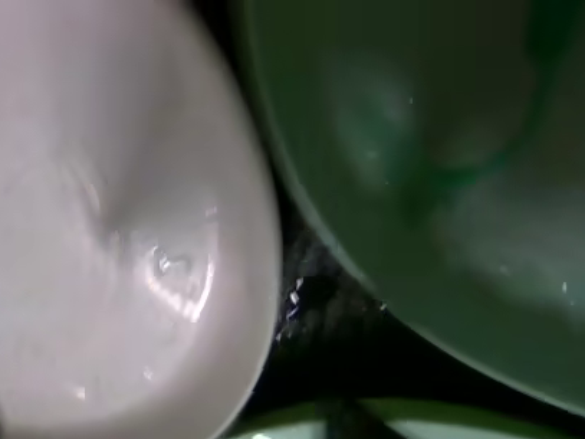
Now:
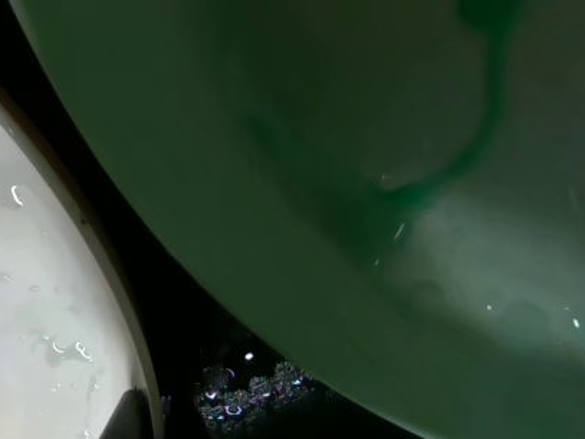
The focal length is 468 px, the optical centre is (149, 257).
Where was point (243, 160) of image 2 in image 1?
[345, 139]
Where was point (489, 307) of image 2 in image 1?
[502, 269]
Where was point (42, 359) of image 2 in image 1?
[149, 278]
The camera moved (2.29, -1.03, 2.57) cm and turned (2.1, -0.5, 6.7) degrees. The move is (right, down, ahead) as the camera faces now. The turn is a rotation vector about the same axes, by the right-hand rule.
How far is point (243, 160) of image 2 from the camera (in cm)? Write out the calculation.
Same point in image 1: (345, 139)
Lens distortion: small
Corrected for the turn = (345, 139) rotated by (-2.1, 0.5, -6.7) degrees = (334, 135)
Shift in x = 334 - 243 = 91 px
Pixels from centre = 334 - 149 = 185 px
Depth = (focal length × move right - pixels from centre × move ahead) / shift = (468 × 2.29 - 185 × 2.57) / 91 = (1071.72 - 475.45) / 91 = 596.27 / 91 = 6.6 cm
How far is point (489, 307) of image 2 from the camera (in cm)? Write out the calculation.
Same point in image 1: (502, 269)
Lens distortion: small
Corrected for the turn = (502, 269) rotated by (-2.1, 0.5, -6.7) degrees = (508, 244)
Shift in y = 244 - 307 = -63 px
Pixels from centre = 244 - 257 = -13 px
Depth = (focal length × move down - pixels from centre × move ahead) / shift = (468 × (-1.03) - (-13) × 2.57) / (-63) = (-482.04 - (-33.41)) / (-63) = -448.63 / (-63) = 7.1 cm
